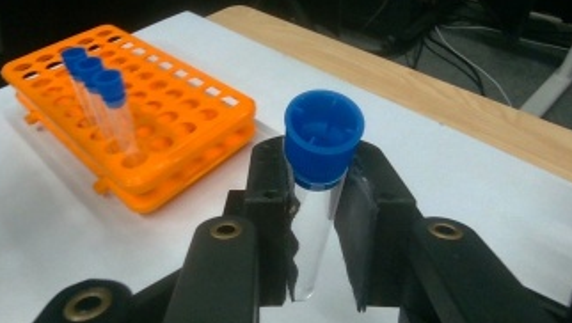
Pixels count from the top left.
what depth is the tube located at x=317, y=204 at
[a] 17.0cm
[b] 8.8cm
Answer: b
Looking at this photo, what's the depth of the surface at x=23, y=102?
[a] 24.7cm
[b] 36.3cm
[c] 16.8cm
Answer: b
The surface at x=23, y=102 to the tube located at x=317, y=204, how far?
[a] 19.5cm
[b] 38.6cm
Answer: b
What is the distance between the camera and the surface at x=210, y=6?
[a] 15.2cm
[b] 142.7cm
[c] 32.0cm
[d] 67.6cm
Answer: b
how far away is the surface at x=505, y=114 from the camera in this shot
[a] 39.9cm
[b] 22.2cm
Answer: a
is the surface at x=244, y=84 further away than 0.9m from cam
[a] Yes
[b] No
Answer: b
